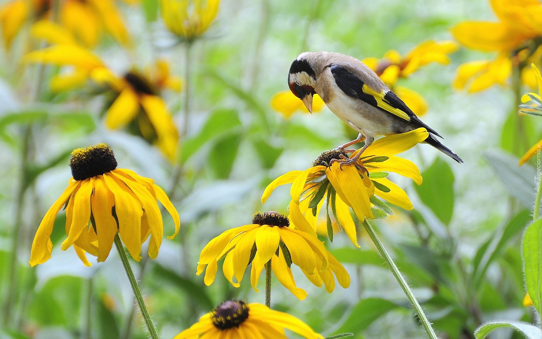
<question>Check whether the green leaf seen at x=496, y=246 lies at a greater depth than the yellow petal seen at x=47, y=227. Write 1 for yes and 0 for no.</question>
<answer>1</answer>
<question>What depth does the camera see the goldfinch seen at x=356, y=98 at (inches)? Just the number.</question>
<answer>17.6</answer>
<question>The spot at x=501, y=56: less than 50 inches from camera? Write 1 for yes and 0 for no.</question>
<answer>1</answer>
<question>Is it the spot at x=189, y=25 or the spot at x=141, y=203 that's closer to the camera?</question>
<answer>spot at x=141, y=203</answer>
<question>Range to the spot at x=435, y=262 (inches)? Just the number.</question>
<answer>24.5</answer>
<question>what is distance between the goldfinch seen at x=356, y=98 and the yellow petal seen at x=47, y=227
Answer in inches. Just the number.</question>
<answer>7.2</answer>
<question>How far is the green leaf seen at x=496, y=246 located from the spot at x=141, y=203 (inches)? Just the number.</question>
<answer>10.4</answer>
